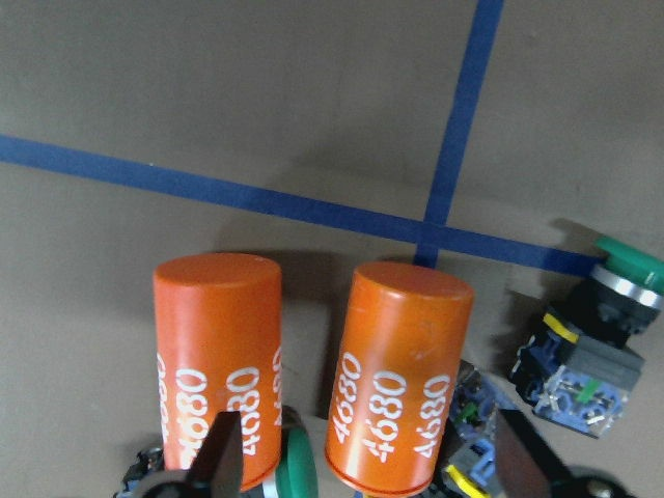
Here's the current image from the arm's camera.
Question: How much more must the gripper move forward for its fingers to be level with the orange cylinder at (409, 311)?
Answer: Looks like 0.7 centimeters.

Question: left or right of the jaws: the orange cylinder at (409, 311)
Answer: The answer is right.

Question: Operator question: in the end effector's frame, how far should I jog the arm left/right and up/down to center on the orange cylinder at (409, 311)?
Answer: Shift 1.3 centimeters to the right and 3.6 centimeters up.

